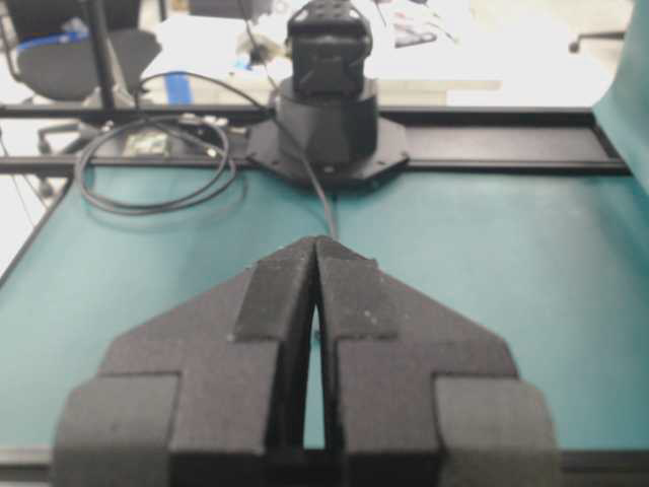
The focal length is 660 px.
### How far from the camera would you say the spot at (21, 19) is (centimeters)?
It's about 202.6 cm away.

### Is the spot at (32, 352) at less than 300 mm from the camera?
no

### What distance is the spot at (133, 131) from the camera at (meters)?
The depth is 0.840 m.

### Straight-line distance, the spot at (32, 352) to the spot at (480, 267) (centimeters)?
40.2 cm or so.

